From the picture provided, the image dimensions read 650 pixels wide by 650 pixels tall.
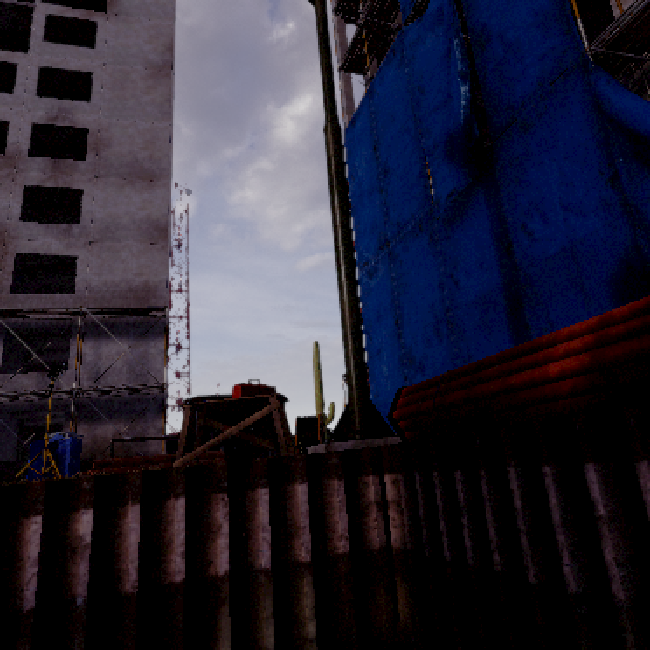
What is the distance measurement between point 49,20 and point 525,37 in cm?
3354

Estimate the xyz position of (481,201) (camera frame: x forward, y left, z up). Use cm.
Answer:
(1606, -472, 371)

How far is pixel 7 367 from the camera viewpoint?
31988 millimetres

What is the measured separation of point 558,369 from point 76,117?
35027 millimetres

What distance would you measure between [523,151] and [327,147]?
22.1ft

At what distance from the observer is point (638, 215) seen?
1055 cm

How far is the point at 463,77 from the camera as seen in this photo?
1624cm

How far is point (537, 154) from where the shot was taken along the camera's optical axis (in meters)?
13.5

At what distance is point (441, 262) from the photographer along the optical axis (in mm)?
18630

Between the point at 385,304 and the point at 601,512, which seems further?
the point at 385,304

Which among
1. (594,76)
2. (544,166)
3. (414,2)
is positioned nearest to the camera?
(594,76)

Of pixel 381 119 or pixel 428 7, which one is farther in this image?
pixel 381 119

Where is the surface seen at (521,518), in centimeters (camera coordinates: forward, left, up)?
(493, -169, -161)

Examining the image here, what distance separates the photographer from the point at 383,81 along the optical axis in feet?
75.4

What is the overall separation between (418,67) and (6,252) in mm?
23300

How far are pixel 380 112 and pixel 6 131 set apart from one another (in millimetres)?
23682

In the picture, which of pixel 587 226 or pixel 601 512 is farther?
pixel 587 226

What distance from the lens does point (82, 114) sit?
3290cm

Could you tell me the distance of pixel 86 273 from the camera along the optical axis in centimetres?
3090

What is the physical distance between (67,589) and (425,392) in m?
4.52

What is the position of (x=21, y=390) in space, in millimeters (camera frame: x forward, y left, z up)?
(28891, 14435, -2893)

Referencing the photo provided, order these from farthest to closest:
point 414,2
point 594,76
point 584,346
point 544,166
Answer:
point 414,2 > point 544,166 > point 594,76 > point 584,346

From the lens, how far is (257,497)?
7.48 meters
